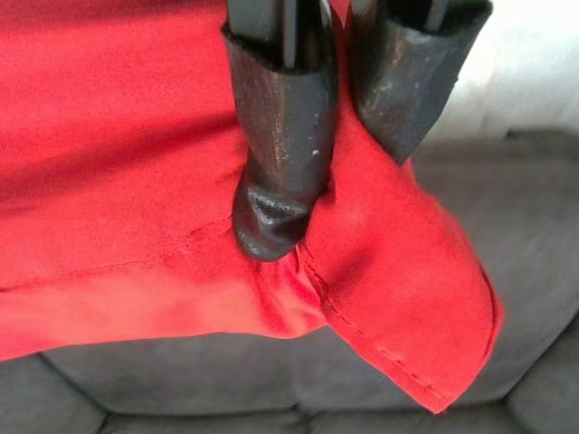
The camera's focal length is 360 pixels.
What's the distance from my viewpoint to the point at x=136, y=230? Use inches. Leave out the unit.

4

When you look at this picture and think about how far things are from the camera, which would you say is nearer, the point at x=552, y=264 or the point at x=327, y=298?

point at x=327, y=298

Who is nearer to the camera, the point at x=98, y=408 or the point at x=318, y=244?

point at x=318, y=244

